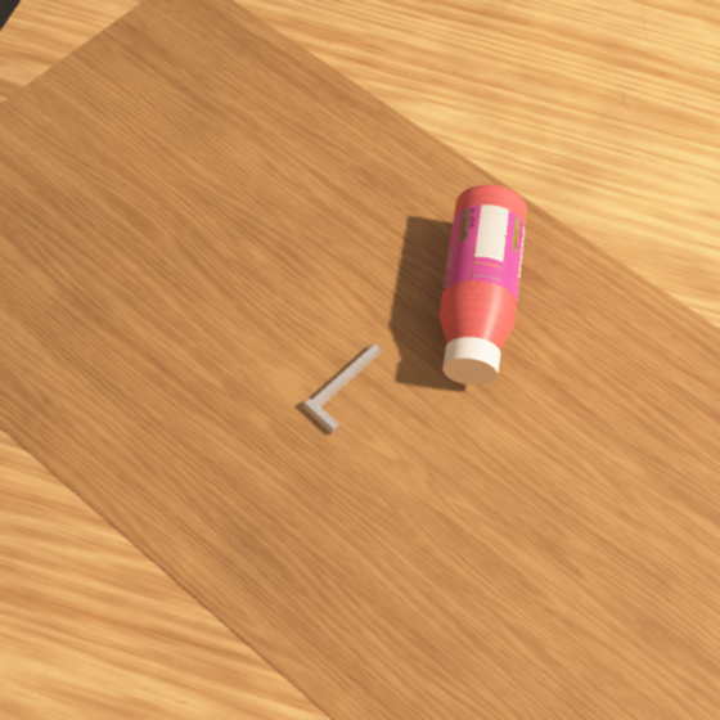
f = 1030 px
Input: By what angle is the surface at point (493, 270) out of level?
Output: 9 deg
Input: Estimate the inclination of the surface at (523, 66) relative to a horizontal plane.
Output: 0 deg
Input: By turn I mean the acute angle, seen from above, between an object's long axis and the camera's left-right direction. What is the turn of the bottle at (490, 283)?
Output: 81 deg
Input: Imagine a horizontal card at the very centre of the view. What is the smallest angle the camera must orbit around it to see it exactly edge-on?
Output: 61 deg
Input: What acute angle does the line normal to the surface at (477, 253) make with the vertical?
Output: 18 deg
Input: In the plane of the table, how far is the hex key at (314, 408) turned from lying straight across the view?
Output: 47 deg
